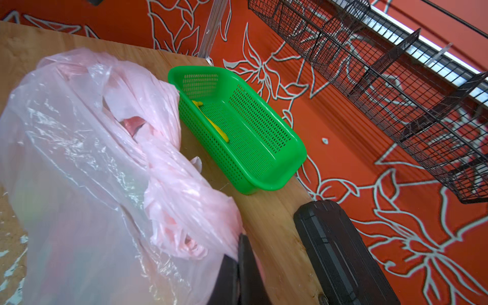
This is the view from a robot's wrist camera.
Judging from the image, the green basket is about 37.8 centimetres long.
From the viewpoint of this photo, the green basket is 53.0 centimetres away.
